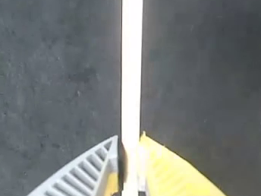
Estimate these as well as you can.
Point (38, 74) has a depth from the camera of 8.7 inches.
In this image, the depth of point (175, 45) is roughly 8.3 inches.
From the lens, point (78, 152) is about 9.3 inches away.
Of point (71, 185) and point (151, 102), the camera is closer to point (71, 185).
Along the camera's viewing axis, point (196, 37) is 8.2 inches out.
